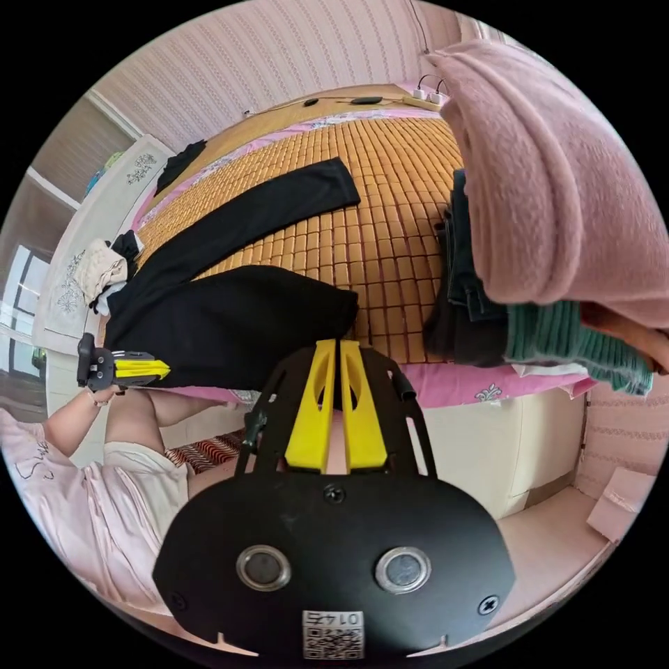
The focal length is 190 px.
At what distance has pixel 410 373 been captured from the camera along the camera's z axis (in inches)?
9.04

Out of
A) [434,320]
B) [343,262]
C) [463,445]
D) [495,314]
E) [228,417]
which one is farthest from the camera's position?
[228,417]

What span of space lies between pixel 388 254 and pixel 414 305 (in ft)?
0.29

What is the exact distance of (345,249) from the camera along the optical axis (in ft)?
0.93

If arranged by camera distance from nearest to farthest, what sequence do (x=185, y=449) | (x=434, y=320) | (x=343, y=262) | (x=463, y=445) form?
(x=434, y=320), (x=343, y=262), (x=185, y=449), (x=463, y=445)

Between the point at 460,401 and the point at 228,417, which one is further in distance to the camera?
the point at 228,417

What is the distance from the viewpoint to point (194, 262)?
0.37 metres

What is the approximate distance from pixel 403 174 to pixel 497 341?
1.181 feet

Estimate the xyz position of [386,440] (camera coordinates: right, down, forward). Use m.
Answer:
(0.018, 0.035, 0.063)

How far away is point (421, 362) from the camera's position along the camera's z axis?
0.23 m

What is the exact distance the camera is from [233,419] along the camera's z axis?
853 millimetres

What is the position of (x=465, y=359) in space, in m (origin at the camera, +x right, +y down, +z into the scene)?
(0.142, 0.020, 0.186)

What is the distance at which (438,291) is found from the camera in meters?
0.23

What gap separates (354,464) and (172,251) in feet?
2.23

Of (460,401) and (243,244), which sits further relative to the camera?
(243,244)

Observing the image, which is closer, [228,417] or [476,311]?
[476,311]

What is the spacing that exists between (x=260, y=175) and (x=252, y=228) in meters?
0.24

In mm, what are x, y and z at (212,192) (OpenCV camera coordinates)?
(-413, -498, 463)

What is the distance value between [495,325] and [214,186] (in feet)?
2.79

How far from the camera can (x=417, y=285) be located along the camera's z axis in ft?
0.81

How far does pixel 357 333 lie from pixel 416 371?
0.09 meters

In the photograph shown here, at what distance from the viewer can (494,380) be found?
8.14 inches

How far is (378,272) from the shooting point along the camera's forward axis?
0.26 m
